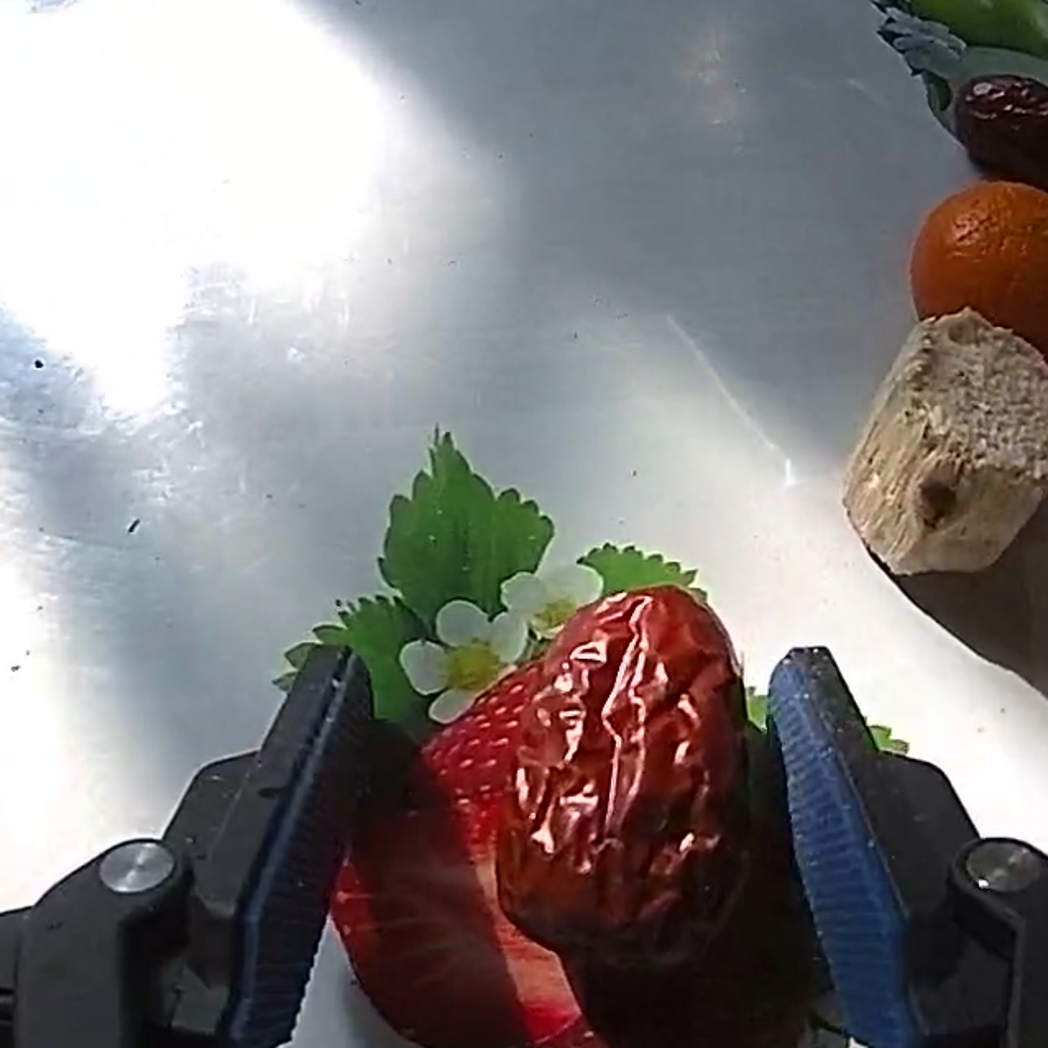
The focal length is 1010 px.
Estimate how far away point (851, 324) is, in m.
0.163
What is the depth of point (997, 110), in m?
0.177
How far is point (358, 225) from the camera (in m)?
0.174
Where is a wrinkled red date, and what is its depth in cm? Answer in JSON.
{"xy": [626, 833], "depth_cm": 9.3}
